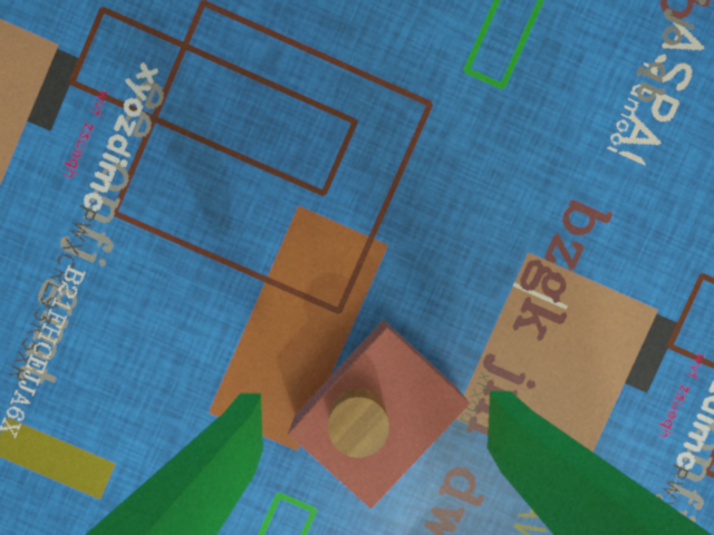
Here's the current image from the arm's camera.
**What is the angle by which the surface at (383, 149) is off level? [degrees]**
Roughly 0°.

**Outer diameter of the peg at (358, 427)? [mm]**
Roughly 27 millimeters.

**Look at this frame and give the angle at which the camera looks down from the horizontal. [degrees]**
Roughly 88°.

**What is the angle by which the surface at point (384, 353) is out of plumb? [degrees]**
Roughly 90°.

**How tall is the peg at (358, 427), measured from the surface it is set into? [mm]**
Roughly 14 millimeters.

